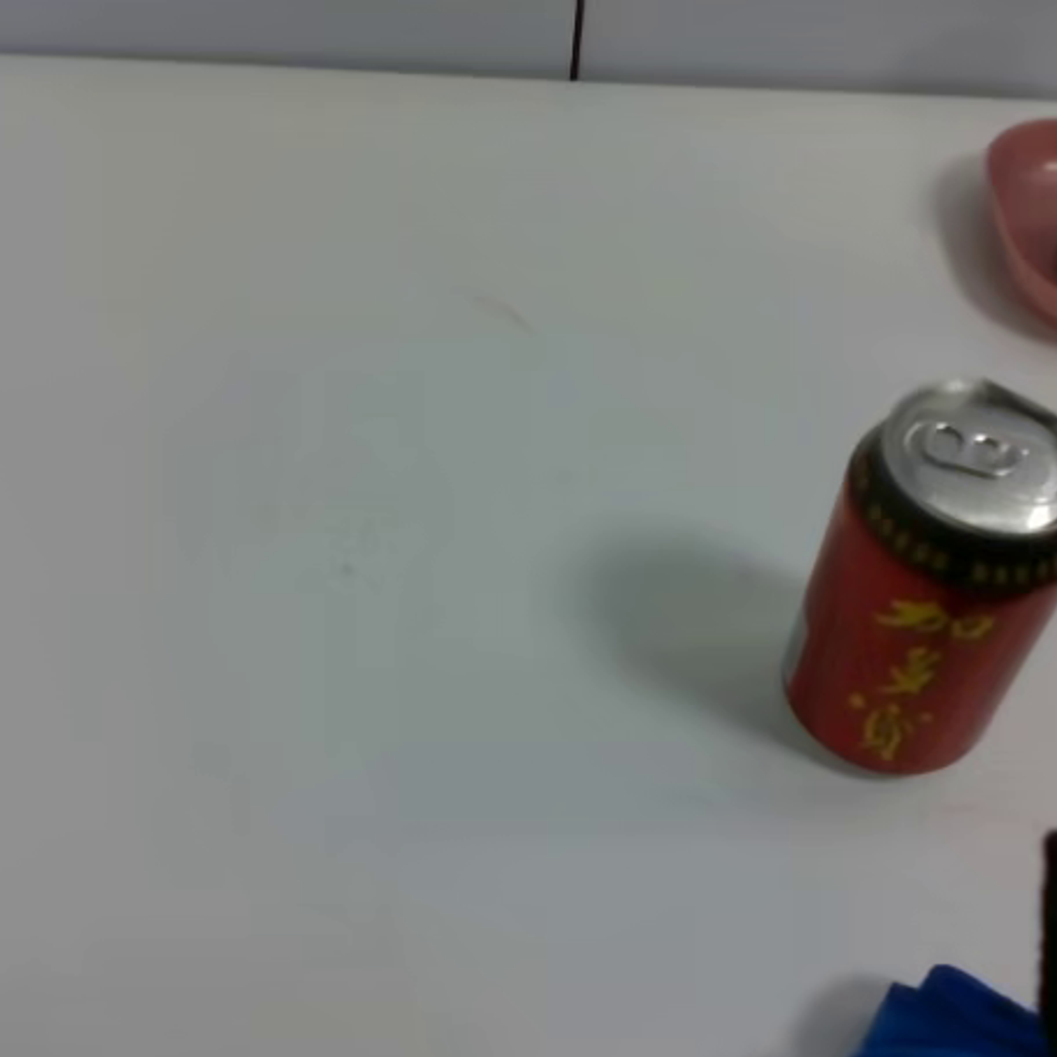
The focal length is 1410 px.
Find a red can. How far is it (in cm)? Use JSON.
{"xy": [942, 592], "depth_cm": 37.4}
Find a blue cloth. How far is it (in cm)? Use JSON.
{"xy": [942, 1055], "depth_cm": 36.6}
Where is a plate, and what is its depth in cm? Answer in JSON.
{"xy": [1023, 195], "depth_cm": 66.2}
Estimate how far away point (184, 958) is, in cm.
39.3
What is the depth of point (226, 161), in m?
0.65
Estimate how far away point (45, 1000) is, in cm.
38.3
